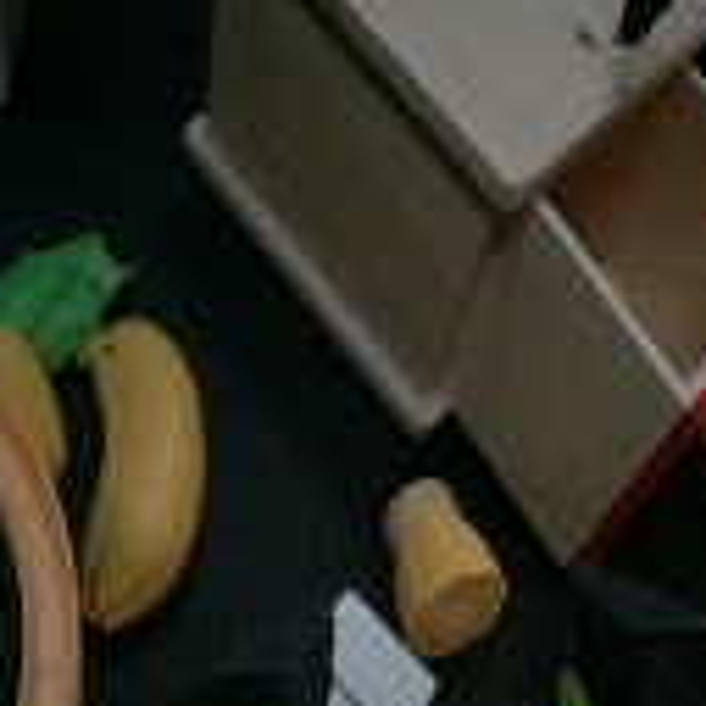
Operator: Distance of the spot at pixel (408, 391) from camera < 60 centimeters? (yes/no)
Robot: Yes.
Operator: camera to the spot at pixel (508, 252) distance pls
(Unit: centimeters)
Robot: 30.6 centimeters.
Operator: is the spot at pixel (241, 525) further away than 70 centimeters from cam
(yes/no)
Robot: No.
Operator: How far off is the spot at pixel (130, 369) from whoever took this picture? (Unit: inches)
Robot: 12.1 inches.
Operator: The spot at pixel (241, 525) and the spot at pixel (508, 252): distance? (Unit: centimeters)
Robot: 12.0 centimeters.
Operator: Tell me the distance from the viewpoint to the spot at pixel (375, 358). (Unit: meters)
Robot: 0.357 meters.
